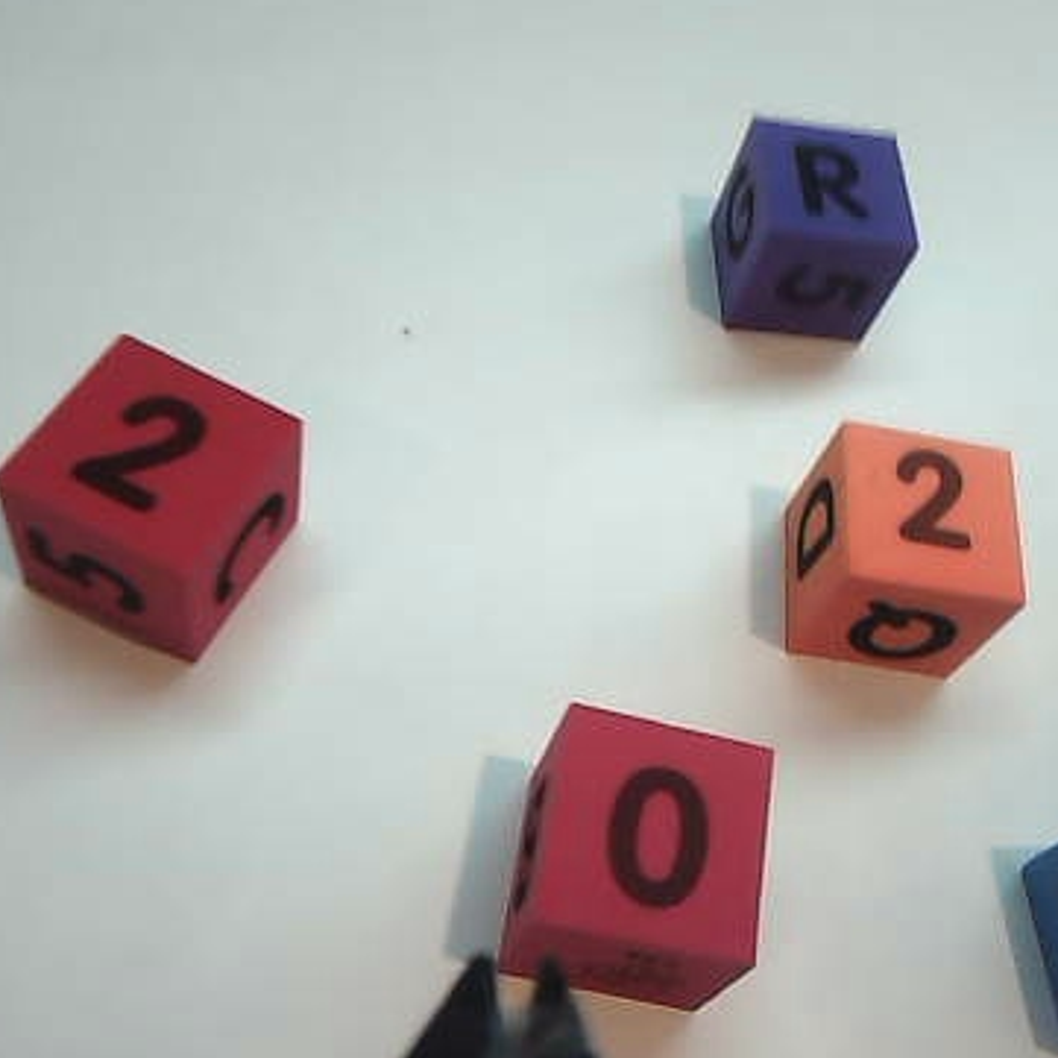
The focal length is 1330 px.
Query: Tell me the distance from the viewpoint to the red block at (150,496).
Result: Approx. 31.1 cm
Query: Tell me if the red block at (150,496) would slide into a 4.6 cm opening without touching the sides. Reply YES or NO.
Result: NO
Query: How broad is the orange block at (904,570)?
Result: Approx. 6.9 cm
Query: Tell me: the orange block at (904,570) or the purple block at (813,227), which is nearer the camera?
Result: The orange block
